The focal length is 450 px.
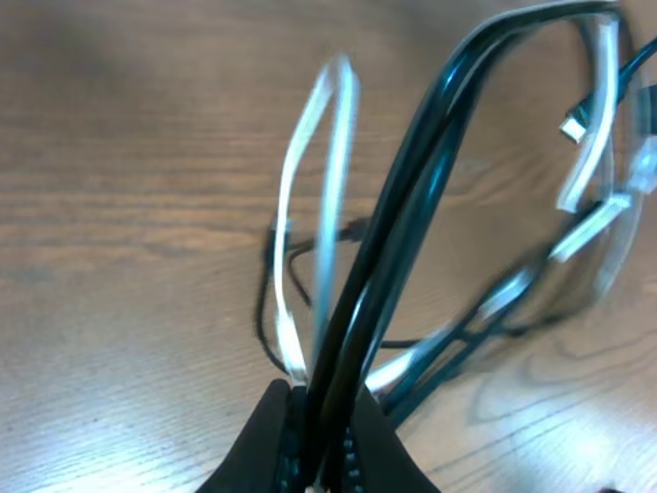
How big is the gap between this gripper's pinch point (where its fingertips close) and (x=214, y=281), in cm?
25.3

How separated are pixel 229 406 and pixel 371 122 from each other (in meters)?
0.287

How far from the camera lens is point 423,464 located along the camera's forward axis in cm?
41.7

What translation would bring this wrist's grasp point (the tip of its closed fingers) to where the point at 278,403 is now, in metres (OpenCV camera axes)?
(-0.005, -0.006, -0.016)

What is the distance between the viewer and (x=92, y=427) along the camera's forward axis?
0.279 meters

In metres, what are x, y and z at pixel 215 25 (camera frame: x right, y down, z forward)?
(-0.093, -0.181, 0.360)

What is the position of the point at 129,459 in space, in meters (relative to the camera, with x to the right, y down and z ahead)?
(-0.132, 0.141, 0.288)

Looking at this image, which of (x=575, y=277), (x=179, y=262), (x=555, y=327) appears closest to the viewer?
(x=179, y=262)

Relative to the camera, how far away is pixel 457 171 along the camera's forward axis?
49.3cm

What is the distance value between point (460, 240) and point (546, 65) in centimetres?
32.5

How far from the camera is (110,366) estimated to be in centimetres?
28.9

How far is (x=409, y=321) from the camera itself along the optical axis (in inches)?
16.93

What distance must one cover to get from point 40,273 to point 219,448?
17.2 cm

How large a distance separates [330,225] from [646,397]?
57.6cm

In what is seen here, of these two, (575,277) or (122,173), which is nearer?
(122,173)

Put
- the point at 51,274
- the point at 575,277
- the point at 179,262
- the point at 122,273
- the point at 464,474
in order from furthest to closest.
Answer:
the point at 575,277
the point at 464,474
the point at 179,262
the point at 122,273
the point at 51,274

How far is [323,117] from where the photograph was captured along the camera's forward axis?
407mm

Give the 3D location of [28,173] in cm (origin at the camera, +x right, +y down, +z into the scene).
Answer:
(-19.3, -4.7, 27.8)

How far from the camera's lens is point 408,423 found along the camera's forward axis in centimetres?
41.5

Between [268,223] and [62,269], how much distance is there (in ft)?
0.498

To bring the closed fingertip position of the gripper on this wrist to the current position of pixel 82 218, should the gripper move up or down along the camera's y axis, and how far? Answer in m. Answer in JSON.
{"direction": "up", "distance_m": 0.053}

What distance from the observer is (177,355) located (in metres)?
0.312

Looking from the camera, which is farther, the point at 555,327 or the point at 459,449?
the point at 555,327

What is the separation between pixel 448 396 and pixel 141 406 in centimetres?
29.0

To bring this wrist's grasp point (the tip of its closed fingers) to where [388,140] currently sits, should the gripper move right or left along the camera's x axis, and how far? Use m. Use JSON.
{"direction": "right", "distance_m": 0.062}

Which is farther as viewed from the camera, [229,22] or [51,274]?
[229,22]

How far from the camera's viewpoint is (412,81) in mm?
474
